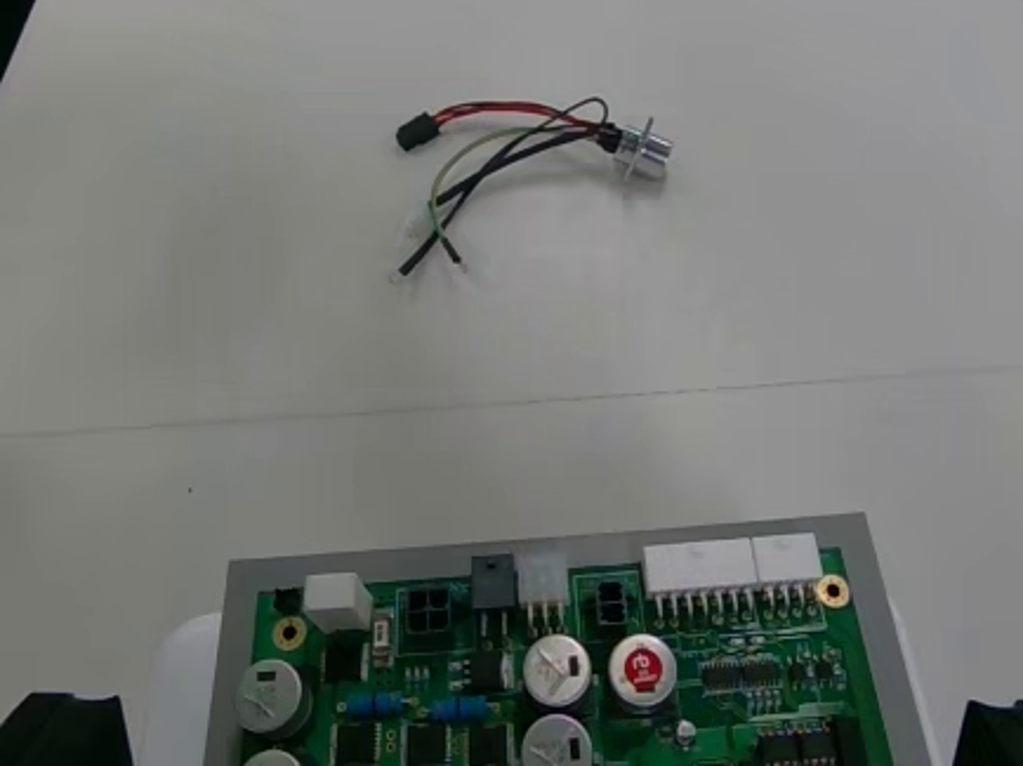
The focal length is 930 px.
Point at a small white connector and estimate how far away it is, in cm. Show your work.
Position in the image: (331, 602)
Edge pixels: (302, 603), (371, 603)
Size in the image = 371 - 302 = 69 px
True size ≈ 2.0 cm
Distance from the camera = focal length * true size / size in the image = 930 * 2.0 / 69 = 27.0 cm
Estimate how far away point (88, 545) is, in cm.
43.9
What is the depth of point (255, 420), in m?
0.474
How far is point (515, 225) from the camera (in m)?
0.543
